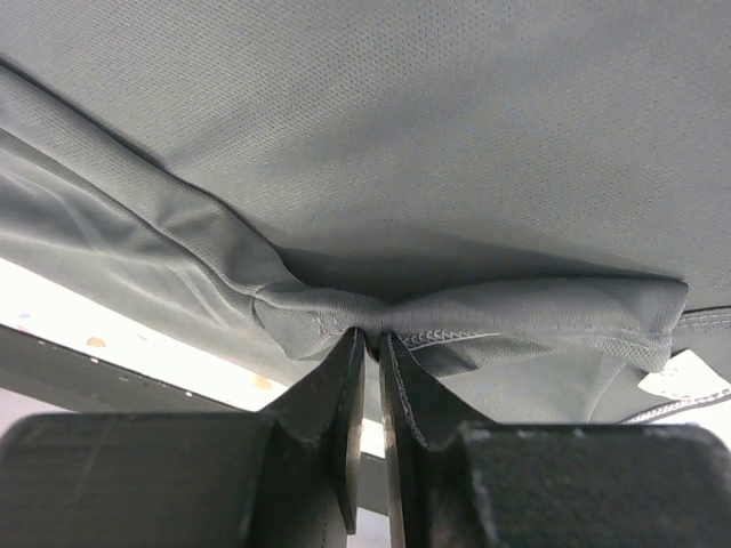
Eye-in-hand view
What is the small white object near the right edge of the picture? A white fabric label
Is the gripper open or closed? The gripper is nearly closed, with its fingertips pinching together.
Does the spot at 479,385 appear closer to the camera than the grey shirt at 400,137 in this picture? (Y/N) N.
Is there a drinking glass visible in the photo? No, there is no drinking glass visible in the photo.
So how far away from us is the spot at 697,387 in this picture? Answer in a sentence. In camera coordinates, the spot at 697,387 has a depth of 19.8 centimetres.
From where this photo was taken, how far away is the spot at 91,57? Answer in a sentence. From the viewpoint of this photo, the spot at 91,57 is 13.8 centimetres away.
